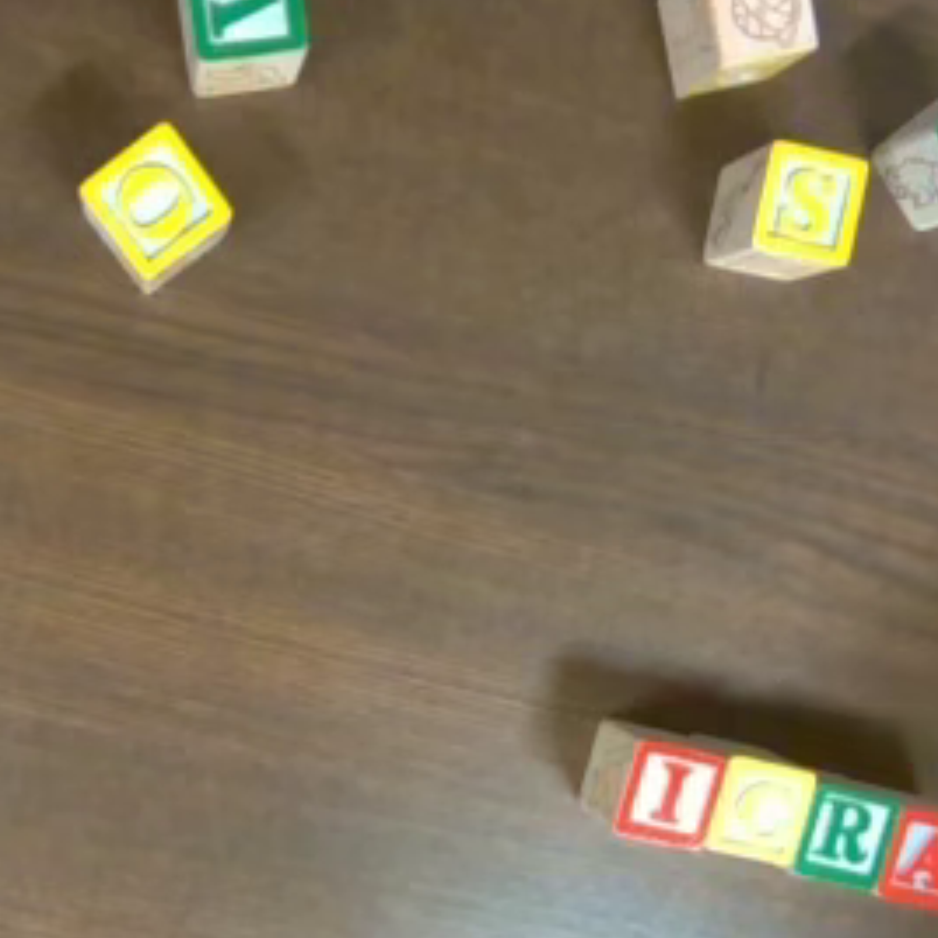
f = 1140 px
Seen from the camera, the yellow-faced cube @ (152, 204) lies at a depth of 30.3 centimeters.
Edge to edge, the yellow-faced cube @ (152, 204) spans 3.1 centimeters.
